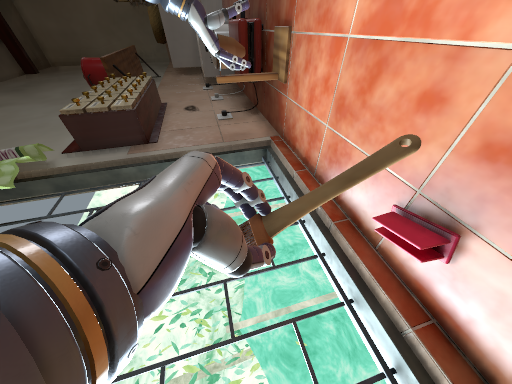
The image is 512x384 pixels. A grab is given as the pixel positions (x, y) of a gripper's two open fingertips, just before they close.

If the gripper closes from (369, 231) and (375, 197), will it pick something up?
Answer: No

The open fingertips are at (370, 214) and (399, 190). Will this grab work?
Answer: No

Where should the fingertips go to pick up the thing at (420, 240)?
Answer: [[389, 244], [390, 205]]

